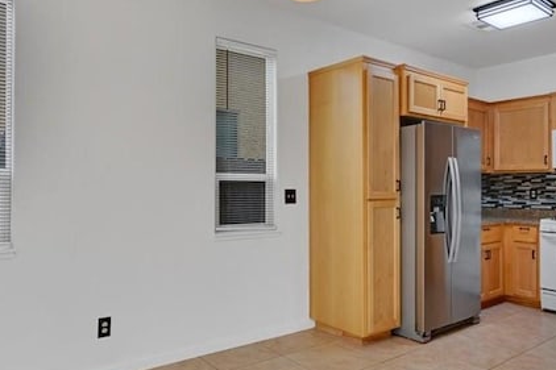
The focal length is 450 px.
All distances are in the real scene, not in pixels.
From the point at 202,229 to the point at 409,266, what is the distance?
5.44 feet

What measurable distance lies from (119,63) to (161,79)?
0.29 meters

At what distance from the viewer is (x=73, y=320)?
2575mm

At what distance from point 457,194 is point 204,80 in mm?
2210

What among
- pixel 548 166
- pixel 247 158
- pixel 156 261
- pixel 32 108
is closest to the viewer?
pixel 32 108

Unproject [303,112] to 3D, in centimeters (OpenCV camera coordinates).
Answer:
(21, -61, 372)

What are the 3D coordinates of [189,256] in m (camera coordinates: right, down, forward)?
(-0.61, 0.49, 3.05)

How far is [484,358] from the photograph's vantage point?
316 centimetres

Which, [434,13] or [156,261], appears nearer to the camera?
[156,261]

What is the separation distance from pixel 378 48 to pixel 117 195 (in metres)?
2.94

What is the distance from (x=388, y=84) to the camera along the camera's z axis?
11.4ft

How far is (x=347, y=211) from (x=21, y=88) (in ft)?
7.66

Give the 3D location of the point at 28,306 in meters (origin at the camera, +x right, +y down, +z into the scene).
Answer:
(-1.38, 0.67, 2.42)

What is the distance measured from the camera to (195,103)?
3081 millimetres

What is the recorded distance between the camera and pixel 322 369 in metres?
2.93

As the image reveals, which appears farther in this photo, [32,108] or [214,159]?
[214,159]

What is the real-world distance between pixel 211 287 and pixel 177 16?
1900 millimetres

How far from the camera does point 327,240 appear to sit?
11.9 ft

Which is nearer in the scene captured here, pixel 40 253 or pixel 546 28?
pixel 40 253

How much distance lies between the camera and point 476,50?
187 inches

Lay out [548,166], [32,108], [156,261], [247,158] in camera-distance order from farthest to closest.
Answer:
[548,166], [247,158], [156,261], [32,108]

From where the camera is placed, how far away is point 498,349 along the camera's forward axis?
3.34 m

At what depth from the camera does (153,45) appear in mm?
2890
